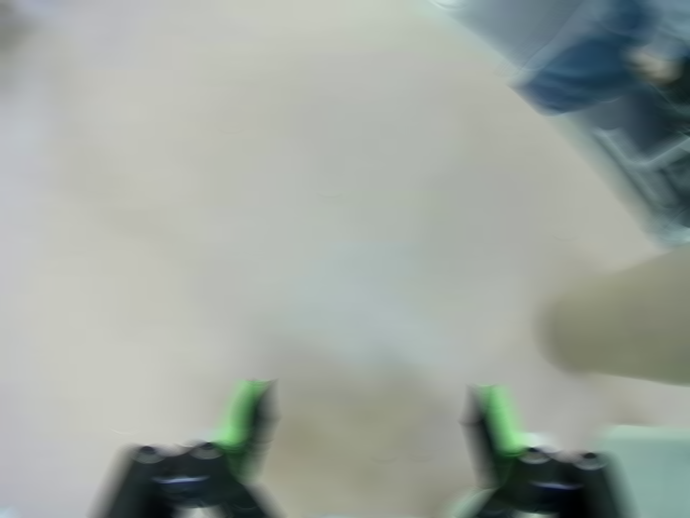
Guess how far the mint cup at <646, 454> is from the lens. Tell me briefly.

20.4cm or so.

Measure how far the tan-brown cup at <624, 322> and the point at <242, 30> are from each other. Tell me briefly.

About 37.0cm apart.

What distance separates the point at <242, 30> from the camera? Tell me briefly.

About 29.4cm from the camera.

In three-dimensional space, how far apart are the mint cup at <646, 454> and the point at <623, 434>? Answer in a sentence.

My estimate is 4.3cm.

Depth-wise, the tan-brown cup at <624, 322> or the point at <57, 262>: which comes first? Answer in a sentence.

The nearer one is the tan-brown cup at <624, 322>.

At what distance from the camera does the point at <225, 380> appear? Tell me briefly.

Depth: 24.9cm.

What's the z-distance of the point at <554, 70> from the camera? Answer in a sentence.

It's 79.9cm away.

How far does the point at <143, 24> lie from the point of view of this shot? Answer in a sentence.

It's 28.5cm away.

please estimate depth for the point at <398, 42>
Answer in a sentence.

Its depth is about 30.9cm.

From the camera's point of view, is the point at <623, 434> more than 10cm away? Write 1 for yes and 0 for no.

1

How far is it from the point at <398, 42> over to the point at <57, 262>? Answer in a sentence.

My estimate is 34.4cm.

